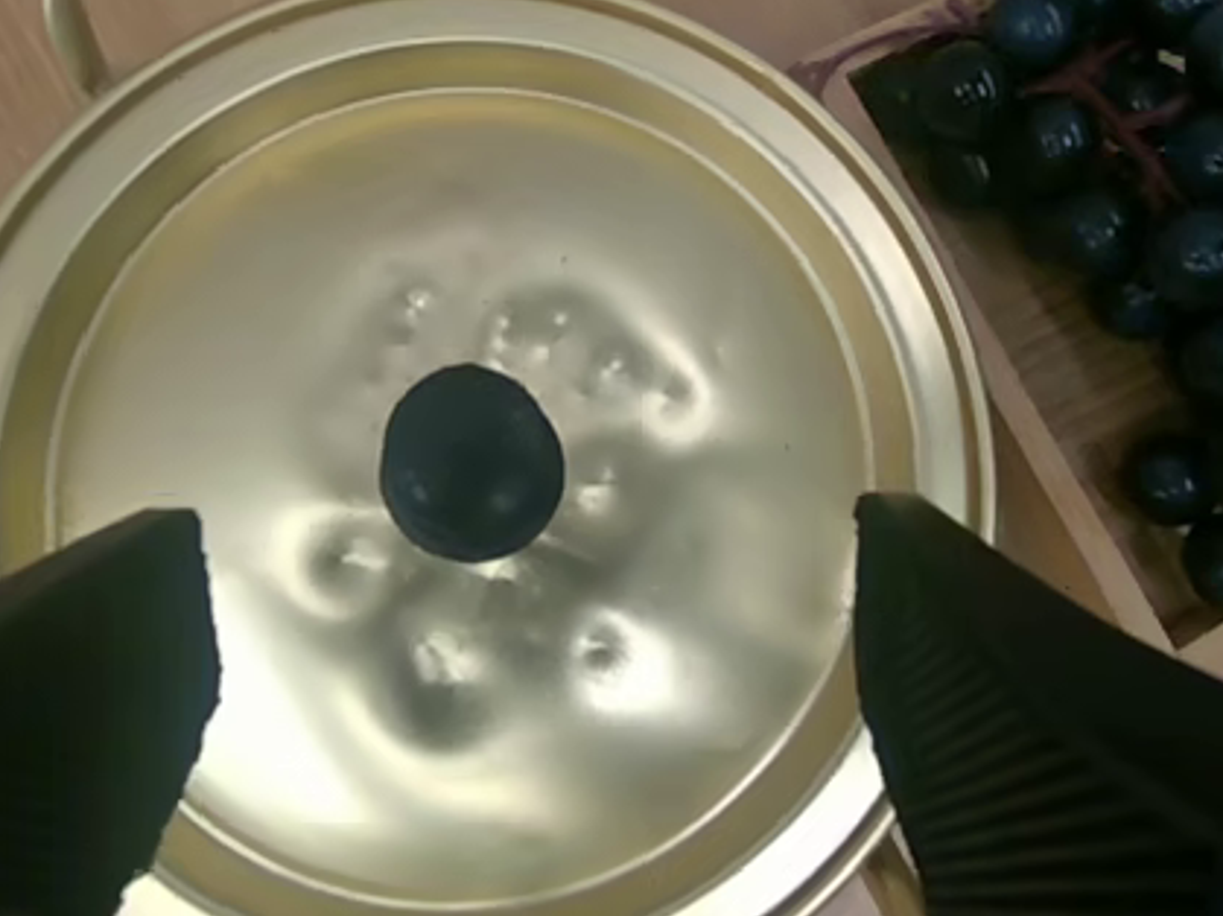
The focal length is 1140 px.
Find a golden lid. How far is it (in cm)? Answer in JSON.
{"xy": [675, 255], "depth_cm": 19.8}
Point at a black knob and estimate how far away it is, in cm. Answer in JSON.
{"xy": [474, 462], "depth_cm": 15.5}
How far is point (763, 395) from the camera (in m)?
0.194
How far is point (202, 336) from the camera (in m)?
0.186
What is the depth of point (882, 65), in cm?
26.4
